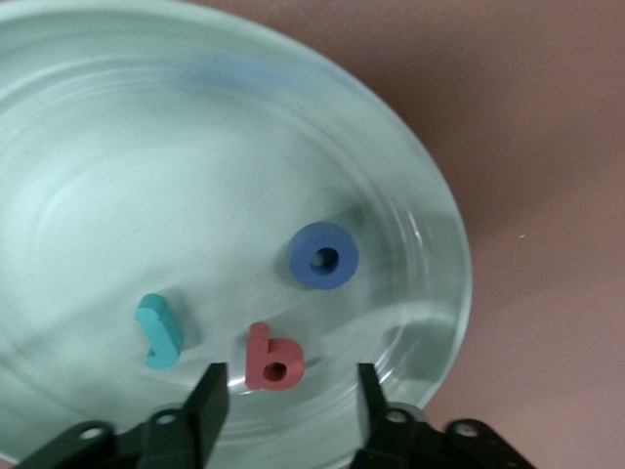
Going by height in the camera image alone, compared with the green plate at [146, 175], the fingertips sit lower.
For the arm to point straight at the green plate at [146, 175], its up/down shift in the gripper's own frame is 8.6cm up.
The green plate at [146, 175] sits 12.2cm from the camera.
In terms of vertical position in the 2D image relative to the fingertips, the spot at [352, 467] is further down.
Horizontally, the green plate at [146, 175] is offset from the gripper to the left.
